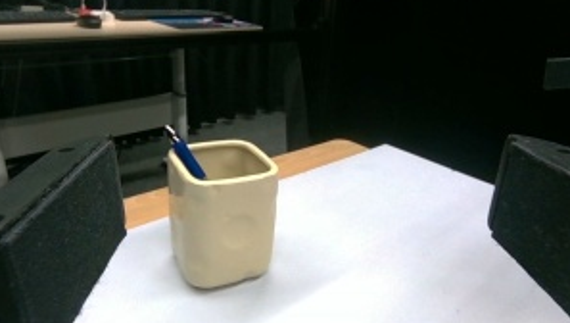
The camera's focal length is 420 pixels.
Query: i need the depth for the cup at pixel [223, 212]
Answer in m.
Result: 0.32 metres
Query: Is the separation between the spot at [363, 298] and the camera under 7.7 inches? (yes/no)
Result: No
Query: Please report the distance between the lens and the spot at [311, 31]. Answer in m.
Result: 1.52 metres
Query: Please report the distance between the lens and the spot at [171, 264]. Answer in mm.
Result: 391 millimetres
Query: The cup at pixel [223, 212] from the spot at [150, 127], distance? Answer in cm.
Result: 165 centimetres
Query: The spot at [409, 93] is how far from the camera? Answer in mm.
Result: 1447 millimetres
